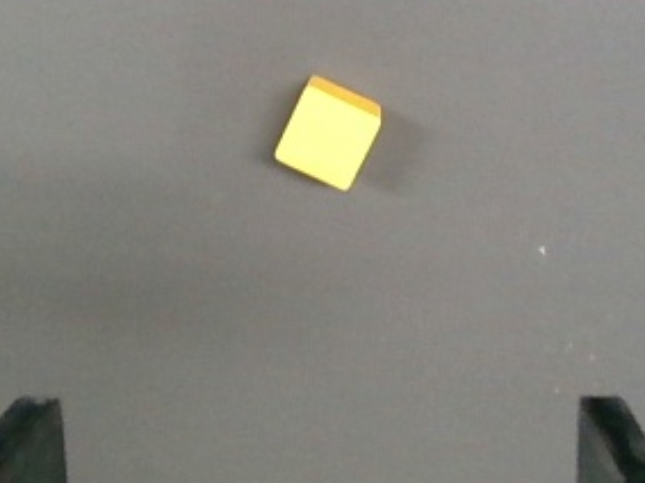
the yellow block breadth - 51 mm
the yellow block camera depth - 533 mm
